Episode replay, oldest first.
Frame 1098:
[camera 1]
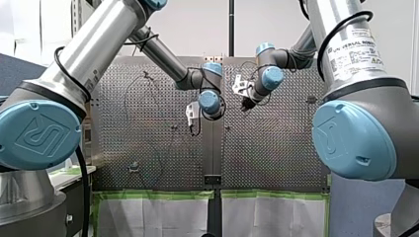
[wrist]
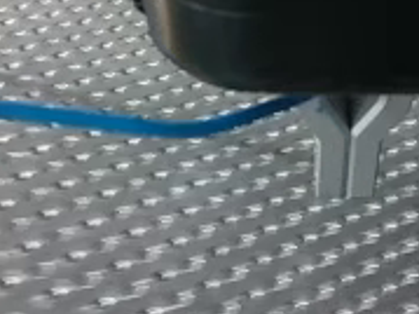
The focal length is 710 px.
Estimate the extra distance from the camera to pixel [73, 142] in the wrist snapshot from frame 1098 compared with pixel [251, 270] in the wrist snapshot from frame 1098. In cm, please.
5.2
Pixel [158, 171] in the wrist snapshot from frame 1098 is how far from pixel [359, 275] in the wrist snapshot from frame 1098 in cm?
11.4
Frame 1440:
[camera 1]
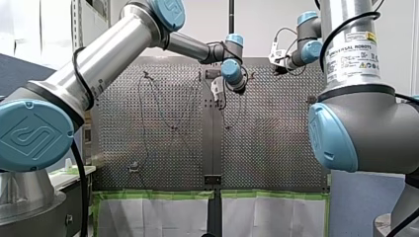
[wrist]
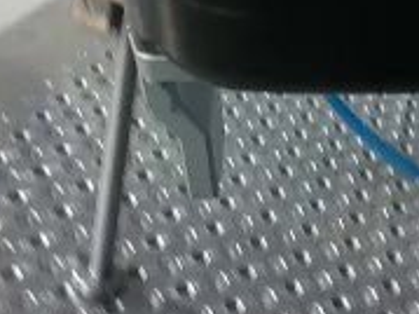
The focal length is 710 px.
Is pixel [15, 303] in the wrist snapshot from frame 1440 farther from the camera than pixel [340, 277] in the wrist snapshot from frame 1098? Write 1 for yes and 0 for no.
0
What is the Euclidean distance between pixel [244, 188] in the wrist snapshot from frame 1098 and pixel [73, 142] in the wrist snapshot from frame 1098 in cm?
9.2
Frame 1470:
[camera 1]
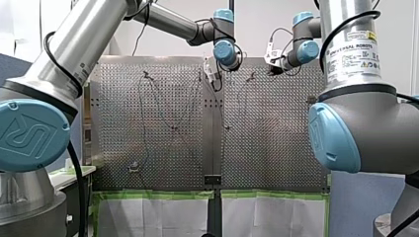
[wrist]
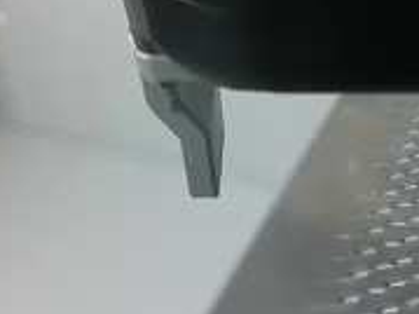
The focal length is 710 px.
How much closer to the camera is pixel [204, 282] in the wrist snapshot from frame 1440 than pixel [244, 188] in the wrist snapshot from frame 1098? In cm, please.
7.8
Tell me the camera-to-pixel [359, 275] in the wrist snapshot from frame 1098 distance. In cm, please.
32.9
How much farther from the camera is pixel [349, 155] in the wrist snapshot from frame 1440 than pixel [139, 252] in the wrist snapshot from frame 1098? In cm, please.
5.4
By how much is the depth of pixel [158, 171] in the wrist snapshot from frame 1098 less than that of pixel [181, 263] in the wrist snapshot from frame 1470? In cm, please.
105.6
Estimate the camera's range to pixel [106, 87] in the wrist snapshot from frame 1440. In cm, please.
39.5
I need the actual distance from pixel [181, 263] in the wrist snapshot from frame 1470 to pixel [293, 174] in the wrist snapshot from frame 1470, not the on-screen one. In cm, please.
99.4
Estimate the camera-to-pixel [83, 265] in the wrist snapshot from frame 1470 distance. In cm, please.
142.6
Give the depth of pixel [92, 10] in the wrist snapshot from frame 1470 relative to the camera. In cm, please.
154.3
